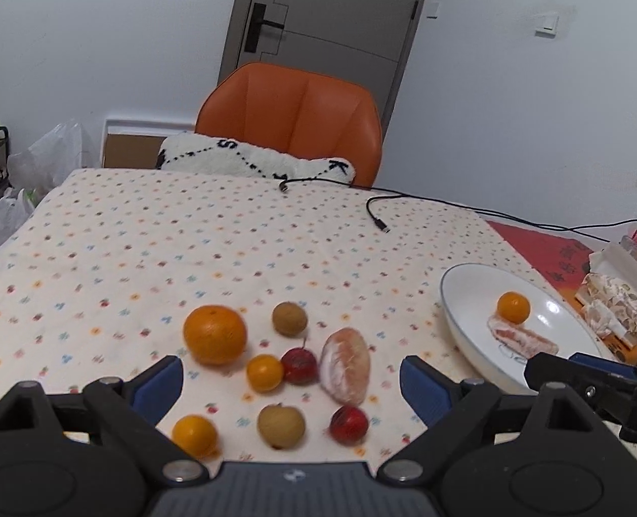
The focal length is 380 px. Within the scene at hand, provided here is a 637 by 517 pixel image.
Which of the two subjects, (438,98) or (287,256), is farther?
(438,98)

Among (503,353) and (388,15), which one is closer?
(503,353)

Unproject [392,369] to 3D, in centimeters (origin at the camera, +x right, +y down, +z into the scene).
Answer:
(5.9, 8.7, 28.6)

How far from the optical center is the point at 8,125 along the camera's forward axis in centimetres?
123.8

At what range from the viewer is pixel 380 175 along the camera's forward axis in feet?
6.346

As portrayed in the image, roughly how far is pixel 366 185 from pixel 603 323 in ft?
2.074

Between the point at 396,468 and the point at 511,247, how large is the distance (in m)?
0.633

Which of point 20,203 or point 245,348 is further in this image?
point 20,203

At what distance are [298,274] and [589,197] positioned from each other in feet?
3.179

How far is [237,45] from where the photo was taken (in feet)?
4.753

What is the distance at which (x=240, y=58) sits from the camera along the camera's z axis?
1.485m

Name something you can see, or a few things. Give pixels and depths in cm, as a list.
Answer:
- bench [135,257]: 31.8 cm
- peeled pink pomelo segment [345,364]: 24.9 cm

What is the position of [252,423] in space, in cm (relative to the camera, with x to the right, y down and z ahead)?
(-3.9, 10.1, 21.2)

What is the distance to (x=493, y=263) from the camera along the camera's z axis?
52.6 centimetres

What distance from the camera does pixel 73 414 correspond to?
77mm

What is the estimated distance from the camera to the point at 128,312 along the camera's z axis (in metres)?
0.259

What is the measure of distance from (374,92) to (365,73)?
11.7 cm

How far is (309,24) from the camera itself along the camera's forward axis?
148.6 centimetres
